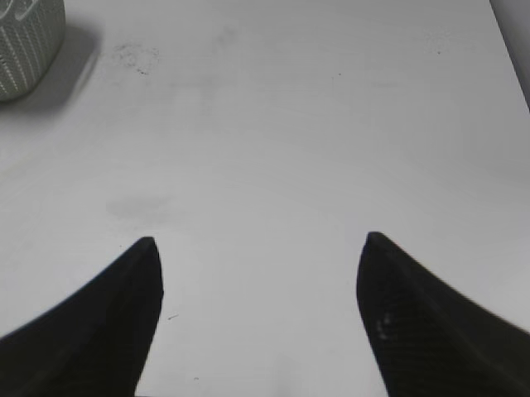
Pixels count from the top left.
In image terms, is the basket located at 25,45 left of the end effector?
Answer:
yes
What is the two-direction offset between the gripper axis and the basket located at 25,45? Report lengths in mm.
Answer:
left by 208 mm and up by 34 mm
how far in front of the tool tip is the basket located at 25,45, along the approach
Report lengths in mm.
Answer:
approx. 293 mm
